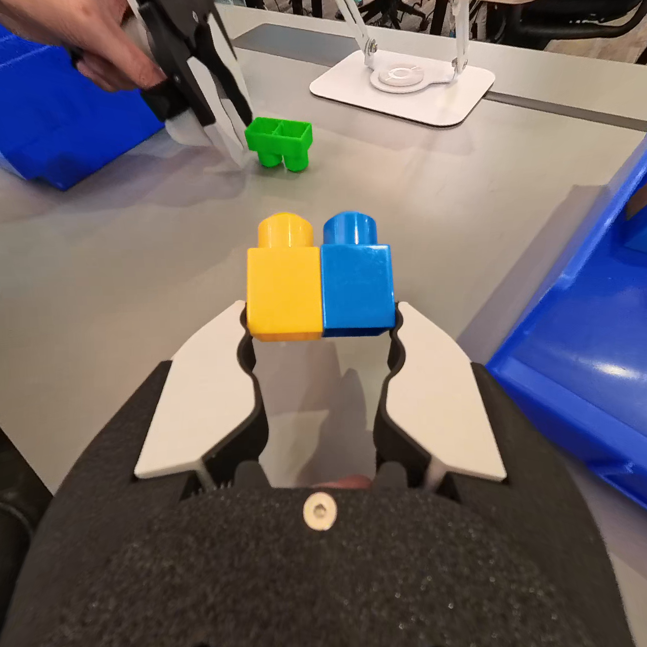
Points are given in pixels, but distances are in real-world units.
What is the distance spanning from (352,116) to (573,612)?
1.465 ft

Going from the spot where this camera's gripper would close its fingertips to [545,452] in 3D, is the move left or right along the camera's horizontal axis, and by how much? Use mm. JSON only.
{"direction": "right", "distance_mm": 52}

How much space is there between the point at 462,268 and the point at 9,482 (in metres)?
0.422

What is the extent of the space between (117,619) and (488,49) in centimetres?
67.7

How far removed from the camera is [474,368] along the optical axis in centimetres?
8.7

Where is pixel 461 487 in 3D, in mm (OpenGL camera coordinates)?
(29, -34, -57)

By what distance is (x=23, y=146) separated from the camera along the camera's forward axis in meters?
0.264

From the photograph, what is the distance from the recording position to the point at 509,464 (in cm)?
6.1

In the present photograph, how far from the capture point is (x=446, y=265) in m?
0.230

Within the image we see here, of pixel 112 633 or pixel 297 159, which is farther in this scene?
pixel 297 159

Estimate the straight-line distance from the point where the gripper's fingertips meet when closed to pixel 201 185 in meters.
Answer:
0.255

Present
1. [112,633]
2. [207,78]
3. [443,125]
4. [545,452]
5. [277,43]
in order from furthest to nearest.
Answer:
[277,43]
[443,125]
[207,78]
[545,452]
[112,633]

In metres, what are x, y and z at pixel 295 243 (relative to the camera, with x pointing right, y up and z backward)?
(-0.013, 0.036, -0.122)

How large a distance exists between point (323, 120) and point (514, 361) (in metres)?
0.374

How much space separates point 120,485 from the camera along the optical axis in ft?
0.184

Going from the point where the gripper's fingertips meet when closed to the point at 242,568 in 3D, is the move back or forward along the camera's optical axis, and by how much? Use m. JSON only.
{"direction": "back", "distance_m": 0.101}

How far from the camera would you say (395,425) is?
2.72 inches

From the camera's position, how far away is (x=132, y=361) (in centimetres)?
20.4

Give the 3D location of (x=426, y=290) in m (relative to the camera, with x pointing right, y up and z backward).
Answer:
(0.083, 0.027, -0.219)

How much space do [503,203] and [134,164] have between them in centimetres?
41.7

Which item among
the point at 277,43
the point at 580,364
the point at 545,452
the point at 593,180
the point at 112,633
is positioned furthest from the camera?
the point at 277,43

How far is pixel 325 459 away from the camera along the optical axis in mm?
165

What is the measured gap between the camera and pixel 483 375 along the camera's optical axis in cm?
8.4

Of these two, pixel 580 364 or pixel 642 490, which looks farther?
pixel 580 364

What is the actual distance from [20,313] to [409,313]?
31.7 centimetres

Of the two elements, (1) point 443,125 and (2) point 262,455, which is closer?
(2) point 262,455

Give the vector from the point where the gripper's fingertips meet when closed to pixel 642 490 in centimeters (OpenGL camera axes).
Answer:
(14.1, -8.3, 2.4)
